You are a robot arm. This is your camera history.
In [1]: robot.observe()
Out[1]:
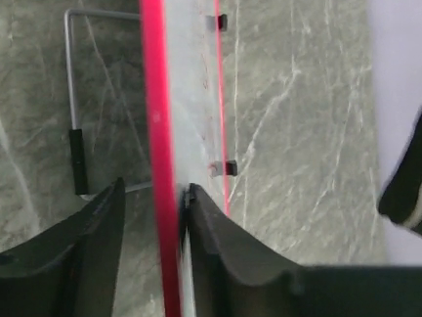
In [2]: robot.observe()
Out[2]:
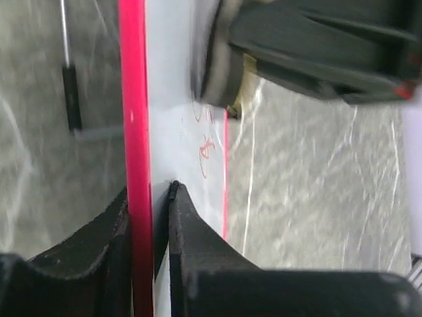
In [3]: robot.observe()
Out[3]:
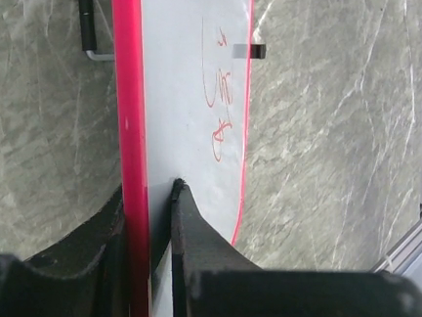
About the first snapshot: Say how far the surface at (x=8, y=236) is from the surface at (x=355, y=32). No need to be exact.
60 centimeters
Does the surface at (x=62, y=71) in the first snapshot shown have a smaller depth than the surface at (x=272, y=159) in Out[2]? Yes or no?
Yes
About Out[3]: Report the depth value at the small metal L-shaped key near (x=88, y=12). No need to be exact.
26 centimeters
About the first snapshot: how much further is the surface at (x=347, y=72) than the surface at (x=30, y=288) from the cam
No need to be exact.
58 centimeters
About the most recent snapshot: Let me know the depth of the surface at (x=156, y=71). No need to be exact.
11 centimeters
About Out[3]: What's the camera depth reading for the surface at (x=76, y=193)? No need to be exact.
29 centimeters
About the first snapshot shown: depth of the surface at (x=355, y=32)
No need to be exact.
65 centimeters
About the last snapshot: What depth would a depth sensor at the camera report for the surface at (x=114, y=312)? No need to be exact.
8 centimeters
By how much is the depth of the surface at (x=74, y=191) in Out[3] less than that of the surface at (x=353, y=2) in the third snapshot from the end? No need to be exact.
35 centimeters
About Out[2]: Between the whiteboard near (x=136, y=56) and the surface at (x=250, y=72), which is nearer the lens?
The whiteboard near (x=136, y=56)
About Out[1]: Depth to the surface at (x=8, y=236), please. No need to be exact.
26 centimeters
